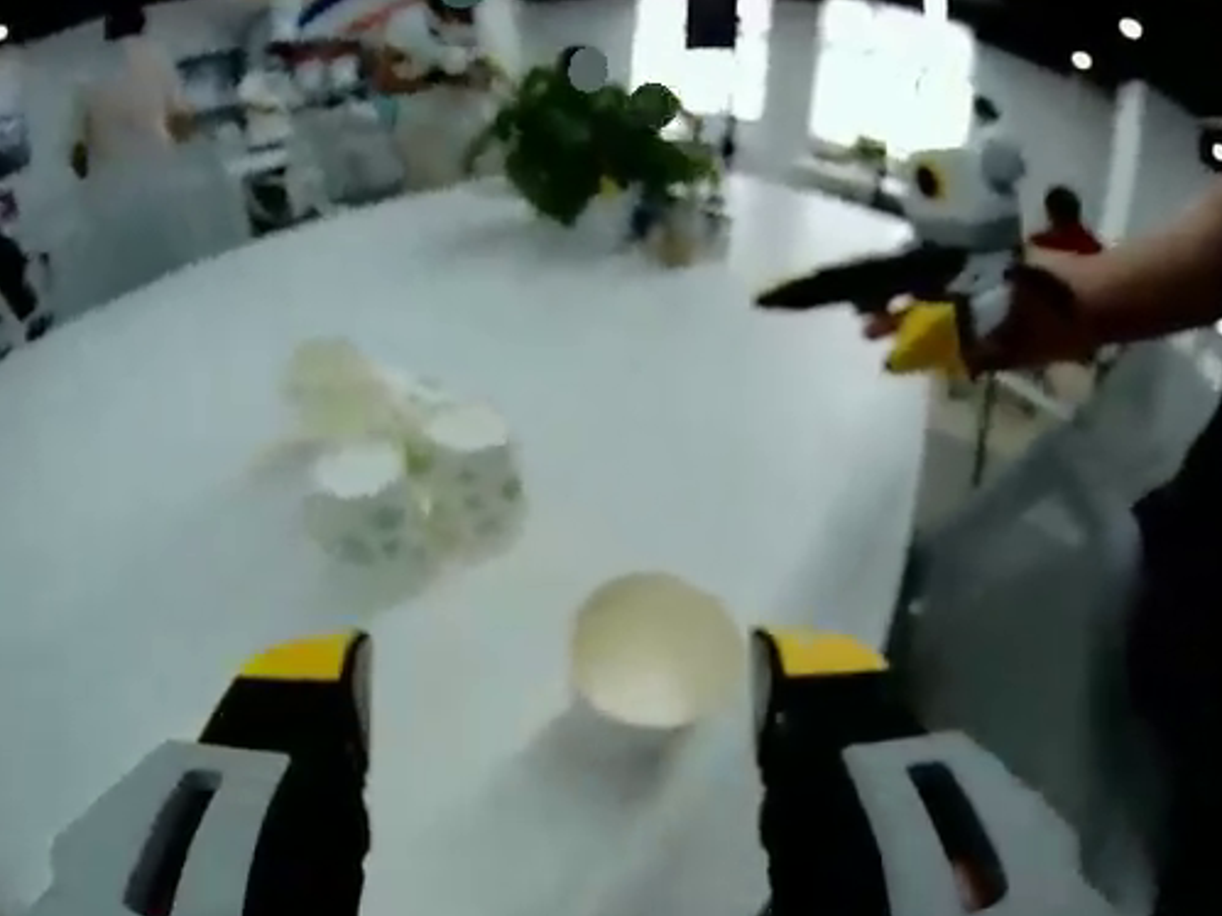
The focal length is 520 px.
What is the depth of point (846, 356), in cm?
57.2
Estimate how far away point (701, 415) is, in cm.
46.3
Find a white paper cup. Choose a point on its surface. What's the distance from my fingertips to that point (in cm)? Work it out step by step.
Where the fingertips would meet: pixel (539, 615), depth ≈ 12.4 cm
White paper cup: pixel (476, 483), depth ≈ 29.9 cm
Forward = object depth − fingertip depth = 29.9 − 12.4 = 17.5 cm
Right of the fingertips ≈ -4.0 cm
Down from the fingertips ≈ -1.0 cm
Straight-line distance = √(forward² + right² + down²) = √(17.5² + (-4.0)² + (-1.0)²) = 18.0 cm
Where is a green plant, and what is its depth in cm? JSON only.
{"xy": [569, 140], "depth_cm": 66.2}
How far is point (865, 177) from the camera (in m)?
2.453
